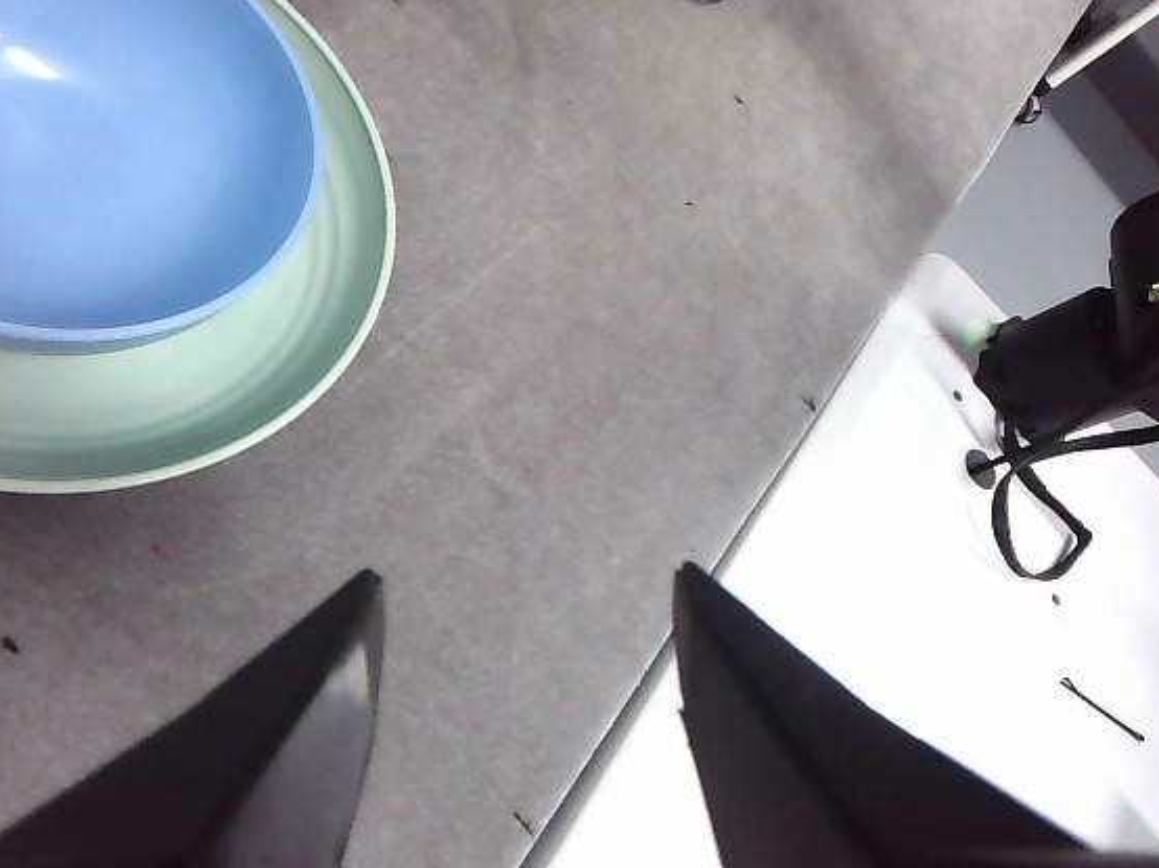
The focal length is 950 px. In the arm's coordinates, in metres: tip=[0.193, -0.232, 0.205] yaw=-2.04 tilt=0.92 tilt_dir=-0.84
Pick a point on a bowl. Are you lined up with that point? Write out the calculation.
Bowl: at (59, 103)
Spot straight below the gripper: (262, 747)
Offset right in the image ≈ -0.088 m
Offset up in the image ≈ 0.169 m
Image right, in the arm's axes = (cos(yaw), sin(yaw)) = (cos(-2.04), sin(-2.04)) = (-0.452, -0.892)
Image up, in the arm's axes = (-sin(yaw), cos(yaw)) = (0.892, -0.452)
Move = offset right × image right + offset up × image up = -0.088 × (-0.452, -0.892) + 0.169 × (0.892, -0.452) = (0.191, 0.002) m
Goal = tip + move = (0.193, -0.232) + (0.191, 0.002) = (0.384, -0.230) m
Distance to move = √(0.191² + 0.002²) = 0.191 m
Lined up (within 0.02 m)? 0.191 ≥ 0.02, so no
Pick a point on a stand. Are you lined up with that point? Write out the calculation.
Stand: at (1072, 369)
Spot straight below the gripper: (262, 747)
Offset right in the image ≈ 0.346 m
Offset up in the image ≈ 0.174 m
Image right, in the arm's axes = (cos(yaw), sin(yaw)) = (cos(-2.04), sin(-2.04)) = (-0.452, -0.892)
Image up, in the arm's axes = (-sin(yaw), cos(yaw)) = (0.892, -0.452)
Move = offset right × image right + offset up × image up = 0.346 × (-0.452, -0.892) + 0.174 × (0.892, -0.452) = (-0.001, -0.387) m
Goal = tip + move = (0.193, -0.232) + (-0.001, -0.387) = (0.192, -0.619) m
Distance to move = √((-0.001)² + (-0.387)²) = 0.387 m
Lined up (within 0.02 m)? 0.387 ≥ 0.02, so no
